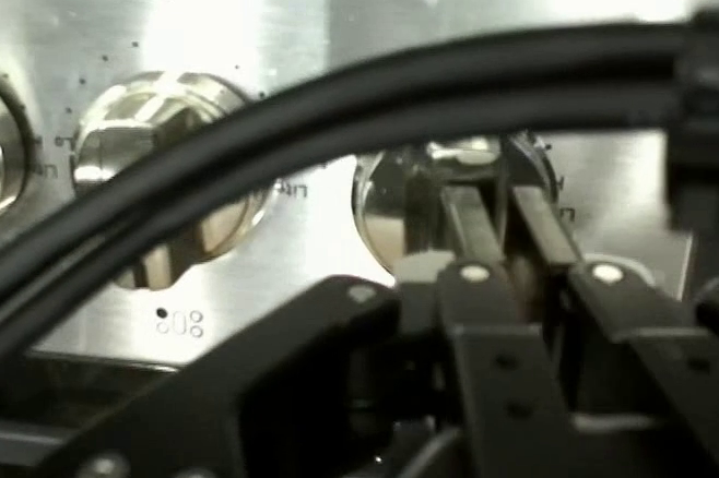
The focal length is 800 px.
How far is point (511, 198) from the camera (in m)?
0.171
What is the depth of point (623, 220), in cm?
20.5
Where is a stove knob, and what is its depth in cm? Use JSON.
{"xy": [404, 175], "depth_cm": 18.8}
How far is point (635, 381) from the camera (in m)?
0.108
